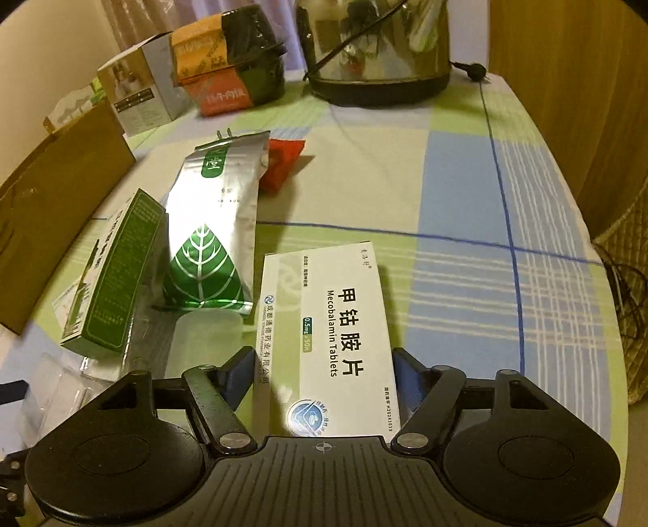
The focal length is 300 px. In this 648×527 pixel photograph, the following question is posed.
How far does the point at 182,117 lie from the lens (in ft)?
1.57

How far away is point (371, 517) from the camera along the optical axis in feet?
0.12

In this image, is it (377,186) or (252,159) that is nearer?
(252,159)

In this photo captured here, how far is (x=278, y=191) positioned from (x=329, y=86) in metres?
0.20

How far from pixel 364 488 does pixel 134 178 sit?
0.48 metres

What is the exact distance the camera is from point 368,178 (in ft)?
0.86

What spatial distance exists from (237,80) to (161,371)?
1.322 ft

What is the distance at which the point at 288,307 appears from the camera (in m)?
0.14

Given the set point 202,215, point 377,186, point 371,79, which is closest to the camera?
point 202,215

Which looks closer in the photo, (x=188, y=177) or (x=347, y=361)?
(x=347, y=361)

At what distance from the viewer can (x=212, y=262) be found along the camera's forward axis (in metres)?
0.20

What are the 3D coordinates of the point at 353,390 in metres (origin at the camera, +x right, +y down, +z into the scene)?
(0.012, 0.044, 0.119)

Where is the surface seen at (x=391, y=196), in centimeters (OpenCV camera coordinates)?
(5.8, -7.2, 24.3)

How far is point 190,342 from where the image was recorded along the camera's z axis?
194 millimetres

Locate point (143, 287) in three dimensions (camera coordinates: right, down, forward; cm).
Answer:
(-11.7, 0.4, 17.4)

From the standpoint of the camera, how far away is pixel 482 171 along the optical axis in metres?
0.24

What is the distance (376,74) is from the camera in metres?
0.31

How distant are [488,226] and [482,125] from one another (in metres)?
0.18

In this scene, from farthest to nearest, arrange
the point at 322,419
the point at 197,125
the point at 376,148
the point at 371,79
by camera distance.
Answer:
the point at 197,125 > the point at 371,79 > the point at 376,148 > the point at 322,419

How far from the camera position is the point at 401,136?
11.68 inches

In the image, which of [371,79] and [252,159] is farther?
[371,79]

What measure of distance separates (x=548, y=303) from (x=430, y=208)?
0.12m

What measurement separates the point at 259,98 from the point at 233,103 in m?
0.04
